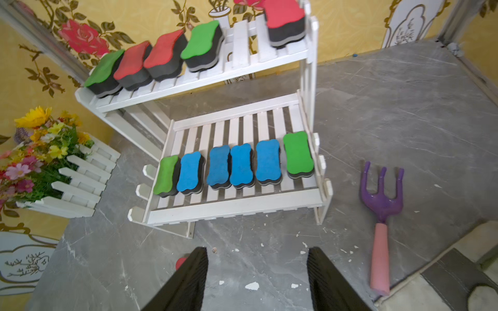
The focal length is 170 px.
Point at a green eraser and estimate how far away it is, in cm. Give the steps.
Pixel: (299, 163)
Edge pixels: (295, 132), (301, 176)
Span in the image = sqrt((301 - 295)^2 + (176 - 132)^2) = 44 px
Real span ≈ 6.9 cm
Depth = focal length * real span / span in the image = 170 * 6.9 / 44 = 26.7 cm
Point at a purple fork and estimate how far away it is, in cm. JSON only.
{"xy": [386, 206], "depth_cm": 33.4}
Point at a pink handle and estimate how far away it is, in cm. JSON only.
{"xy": [379, 276], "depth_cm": 27.6}
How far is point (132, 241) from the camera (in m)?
0.428
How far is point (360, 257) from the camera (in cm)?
31.2
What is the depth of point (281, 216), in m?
0.376
